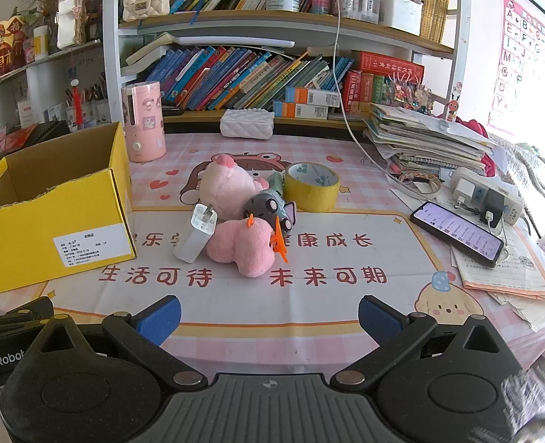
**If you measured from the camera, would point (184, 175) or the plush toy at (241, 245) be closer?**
The plush toy at (241, 245)

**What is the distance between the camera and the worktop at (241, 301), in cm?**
~26.2 cm

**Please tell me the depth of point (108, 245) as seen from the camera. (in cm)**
~27.0 cm

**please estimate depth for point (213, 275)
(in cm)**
~28.6 cm

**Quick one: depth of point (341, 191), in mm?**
~458 mm

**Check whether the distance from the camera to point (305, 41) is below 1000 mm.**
Yes

